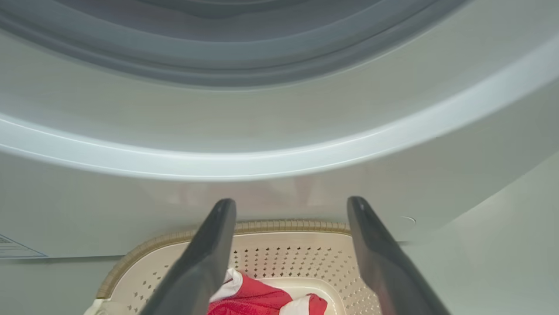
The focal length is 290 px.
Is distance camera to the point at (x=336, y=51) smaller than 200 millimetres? Yes.
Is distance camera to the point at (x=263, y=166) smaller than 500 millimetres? Yes.
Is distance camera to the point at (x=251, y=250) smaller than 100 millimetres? No.
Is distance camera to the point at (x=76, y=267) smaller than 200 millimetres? No.
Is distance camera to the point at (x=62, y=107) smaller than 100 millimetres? No.
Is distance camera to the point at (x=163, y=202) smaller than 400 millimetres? Yes.
